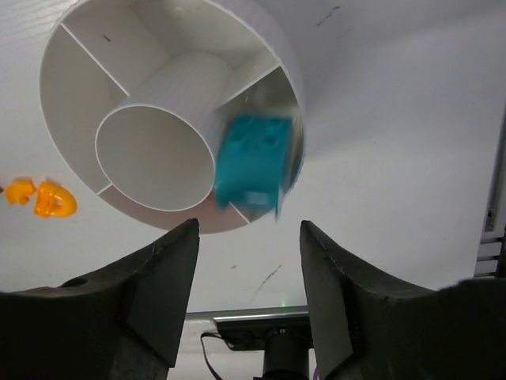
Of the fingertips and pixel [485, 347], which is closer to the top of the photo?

The fingertips

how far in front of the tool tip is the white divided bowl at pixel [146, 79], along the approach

0.078 meters

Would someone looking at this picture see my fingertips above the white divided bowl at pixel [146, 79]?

Nope

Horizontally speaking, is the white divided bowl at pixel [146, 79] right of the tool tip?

Nope

